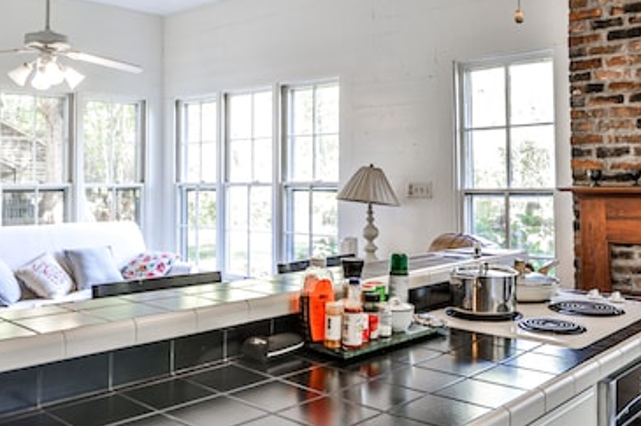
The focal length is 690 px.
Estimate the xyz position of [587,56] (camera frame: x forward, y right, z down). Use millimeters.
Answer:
(3638, 1442, -844)

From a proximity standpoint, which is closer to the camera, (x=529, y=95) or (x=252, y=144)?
(x=529, y=95)

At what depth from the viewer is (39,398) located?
1.38 meters

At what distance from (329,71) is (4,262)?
2.67 m

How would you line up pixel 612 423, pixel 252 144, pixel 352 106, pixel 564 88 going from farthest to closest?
pixel 252 144, pixel 352 106, pixel 564 88, pixel 612 423

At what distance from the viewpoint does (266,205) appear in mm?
5708

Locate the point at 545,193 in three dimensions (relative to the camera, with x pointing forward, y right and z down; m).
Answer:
(3.96, 1.30, -0.11)

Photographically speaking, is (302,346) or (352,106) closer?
(302,346)

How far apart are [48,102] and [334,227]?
2.75 m

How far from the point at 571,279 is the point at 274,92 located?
2.76m

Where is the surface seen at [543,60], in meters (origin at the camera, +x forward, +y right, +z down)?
(3.94, 1.30, -0.89)

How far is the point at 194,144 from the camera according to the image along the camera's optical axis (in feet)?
21.1

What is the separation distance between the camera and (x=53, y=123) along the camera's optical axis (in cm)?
593

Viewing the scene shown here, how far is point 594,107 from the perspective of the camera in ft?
11.9

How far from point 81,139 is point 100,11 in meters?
1.17

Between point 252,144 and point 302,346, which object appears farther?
point 252,144

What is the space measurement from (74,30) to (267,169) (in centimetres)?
212

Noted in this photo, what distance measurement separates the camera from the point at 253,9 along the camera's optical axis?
5.59 metres

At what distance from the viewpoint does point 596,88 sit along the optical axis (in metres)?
3.62

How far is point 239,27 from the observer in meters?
5.73

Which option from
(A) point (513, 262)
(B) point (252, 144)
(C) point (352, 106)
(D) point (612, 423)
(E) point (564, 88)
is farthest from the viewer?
(B) point (252, 144)

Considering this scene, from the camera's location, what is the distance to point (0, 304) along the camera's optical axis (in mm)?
4476

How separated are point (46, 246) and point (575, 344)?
4316mm
